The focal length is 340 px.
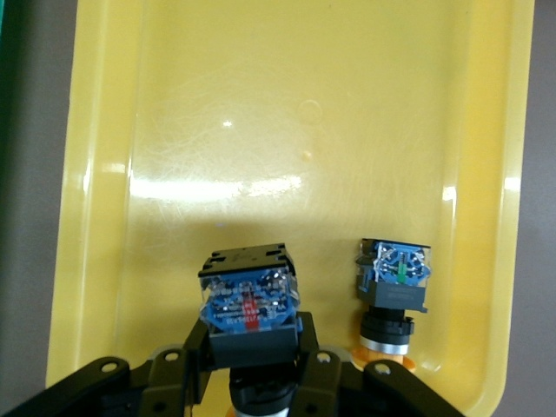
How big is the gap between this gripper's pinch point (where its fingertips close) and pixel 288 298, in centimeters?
4.7

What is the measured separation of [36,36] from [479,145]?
284mm

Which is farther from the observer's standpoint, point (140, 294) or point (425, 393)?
point (140, 294)

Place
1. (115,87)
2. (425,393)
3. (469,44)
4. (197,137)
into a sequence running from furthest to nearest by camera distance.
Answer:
(469,44), (197,137), (115,87), (425,393)

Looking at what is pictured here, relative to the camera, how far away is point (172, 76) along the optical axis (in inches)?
8.08

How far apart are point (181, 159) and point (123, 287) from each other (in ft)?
0.277

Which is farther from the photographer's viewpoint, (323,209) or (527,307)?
(527,307)

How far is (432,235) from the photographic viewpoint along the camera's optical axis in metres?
0.232

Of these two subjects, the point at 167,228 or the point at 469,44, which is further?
the point at 469,44

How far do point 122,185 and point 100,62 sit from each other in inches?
2.63

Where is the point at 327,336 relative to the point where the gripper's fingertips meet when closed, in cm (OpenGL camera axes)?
(4.2, -2.4, -5.7)

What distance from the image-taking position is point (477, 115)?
22.6 cm

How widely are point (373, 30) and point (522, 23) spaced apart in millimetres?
91

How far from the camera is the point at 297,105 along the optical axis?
8.55 inches

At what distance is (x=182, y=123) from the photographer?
0.206m

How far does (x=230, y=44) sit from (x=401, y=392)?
20.5cm

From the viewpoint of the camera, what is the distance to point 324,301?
0.220m

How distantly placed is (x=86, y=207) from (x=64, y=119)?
0.063 m

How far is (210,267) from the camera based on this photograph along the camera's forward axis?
13.7cm

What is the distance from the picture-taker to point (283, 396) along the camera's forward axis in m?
0.126

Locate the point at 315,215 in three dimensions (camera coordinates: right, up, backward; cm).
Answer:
(2.3, -0.3, -21.9)

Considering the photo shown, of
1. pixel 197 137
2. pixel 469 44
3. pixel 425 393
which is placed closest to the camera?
pixel 425 393

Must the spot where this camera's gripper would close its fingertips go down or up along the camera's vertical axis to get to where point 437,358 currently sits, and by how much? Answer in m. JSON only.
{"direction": "down", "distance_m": 0.044}

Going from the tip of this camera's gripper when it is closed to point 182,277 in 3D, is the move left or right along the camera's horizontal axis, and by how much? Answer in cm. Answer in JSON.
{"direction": "left", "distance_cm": 4.9}

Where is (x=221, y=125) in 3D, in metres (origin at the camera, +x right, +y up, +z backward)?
(-0.036, 0.053, -0.210)

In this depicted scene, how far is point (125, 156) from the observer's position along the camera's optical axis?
0.646ft

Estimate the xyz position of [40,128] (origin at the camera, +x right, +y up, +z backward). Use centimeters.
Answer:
(-14.1, 4.8, -19.5)
